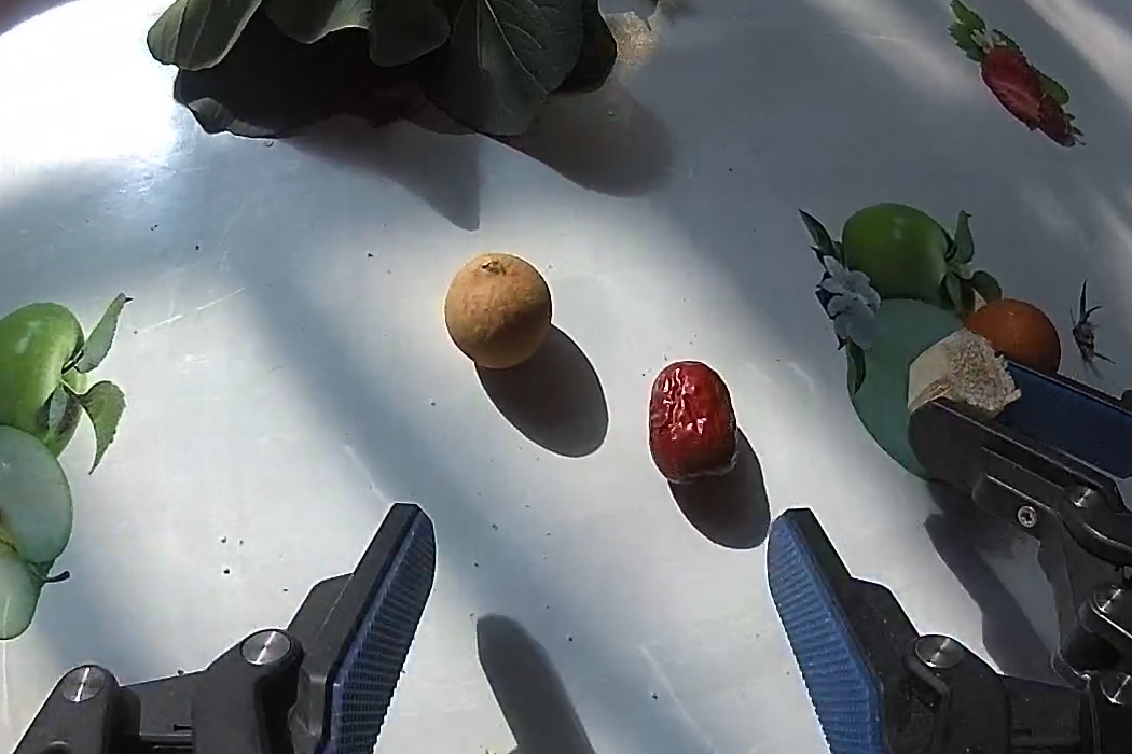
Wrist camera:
1. which way does the beige chunk at (x=963, y=371) need to move to get to the red date at (x=693, y=433)? left or right?
A) right B) left
B
2. Would a finger opening of 0.8 cm be too small for the red date at (x=693, y=433)?
A) Yes B) No
A
